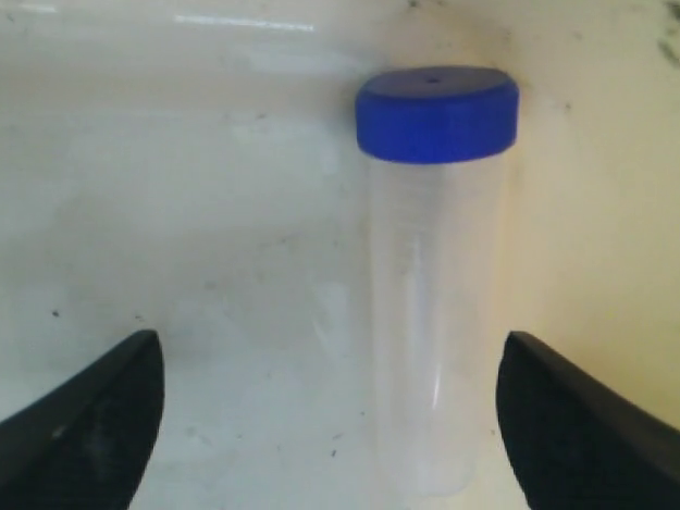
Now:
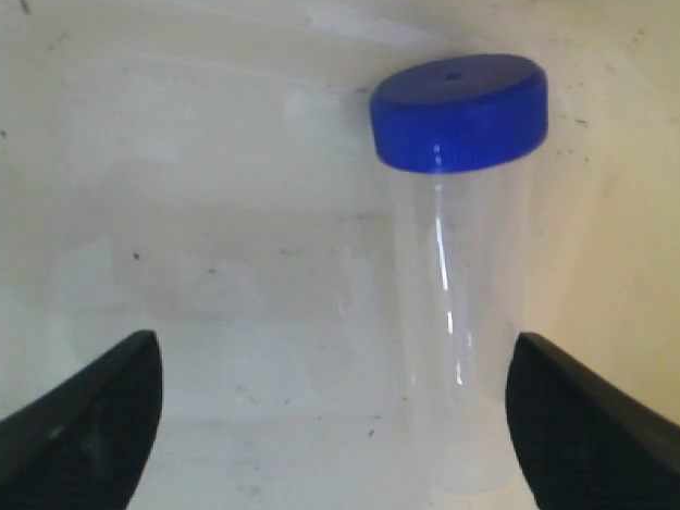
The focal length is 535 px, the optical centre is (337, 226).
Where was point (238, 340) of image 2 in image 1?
hidden
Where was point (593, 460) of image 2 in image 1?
on the gripper
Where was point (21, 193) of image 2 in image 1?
out of view
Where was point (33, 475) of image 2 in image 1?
on the gripper
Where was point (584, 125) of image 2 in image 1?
hidden
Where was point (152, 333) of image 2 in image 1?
on the gripper
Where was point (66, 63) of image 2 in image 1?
out of view
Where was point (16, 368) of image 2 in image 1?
out of view
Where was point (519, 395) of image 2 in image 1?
on the gripper
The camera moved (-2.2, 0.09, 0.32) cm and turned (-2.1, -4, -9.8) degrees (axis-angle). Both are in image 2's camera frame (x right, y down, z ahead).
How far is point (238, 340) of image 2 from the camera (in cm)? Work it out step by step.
Match in image 1: hidden, so can't triangulate
Estimated depth ~ 13.1 cm
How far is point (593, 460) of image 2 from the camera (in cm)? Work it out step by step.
Match in image 1: it moves with the camera, so can't triangulate
Estimated depth ~ 8.8 cm
